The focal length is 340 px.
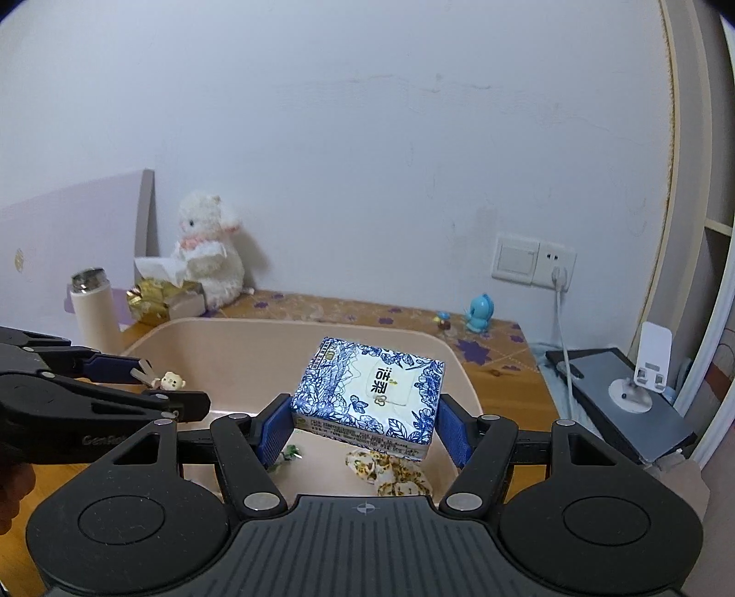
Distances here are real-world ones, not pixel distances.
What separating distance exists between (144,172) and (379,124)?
55.2cm

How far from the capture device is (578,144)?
1.634 ft

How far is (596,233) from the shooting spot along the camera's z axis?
56.2 cm

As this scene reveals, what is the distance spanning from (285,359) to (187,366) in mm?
114

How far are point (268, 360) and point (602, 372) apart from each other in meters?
0.604

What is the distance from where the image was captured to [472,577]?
0.125 ft

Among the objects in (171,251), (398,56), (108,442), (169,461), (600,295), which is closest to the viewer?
(169,461)

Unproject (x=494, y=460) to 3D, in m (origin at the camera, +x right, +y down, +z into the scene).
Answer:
(0.030, 0.033, 0.072)

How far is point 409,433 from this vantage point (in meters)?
0.121

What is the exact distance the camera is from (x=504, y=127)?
51.9 cm

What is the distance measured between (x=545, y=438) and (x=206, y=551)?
0.088 m

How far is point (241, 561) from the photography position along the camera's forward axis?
4.0 centimetres

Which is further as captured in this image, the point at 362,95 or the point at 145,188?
the point at 145,188

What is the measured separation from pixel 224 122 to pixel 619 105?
2.678ft

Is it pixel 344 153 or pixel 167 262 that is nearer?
pixel 167 262

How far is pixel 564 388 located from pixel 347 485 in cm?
45.7

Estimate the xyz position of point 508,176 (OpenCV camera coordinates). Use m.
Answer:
(0.261, -0.267, 0.557)

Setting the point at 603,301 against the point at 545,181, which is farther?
the point at 603,301

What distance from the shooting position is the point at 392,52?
489mm

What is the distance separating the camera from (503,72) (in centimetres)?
46.9

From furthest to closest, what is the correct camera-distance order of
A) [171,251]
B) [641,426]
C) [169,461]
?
[171,251] → [641,426] → [169,461]

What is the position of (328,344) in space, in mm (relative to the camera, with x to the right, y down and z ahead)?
(-17, 10, 151)

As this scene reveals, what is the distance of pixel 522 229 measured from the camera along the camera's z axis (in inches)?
23.41
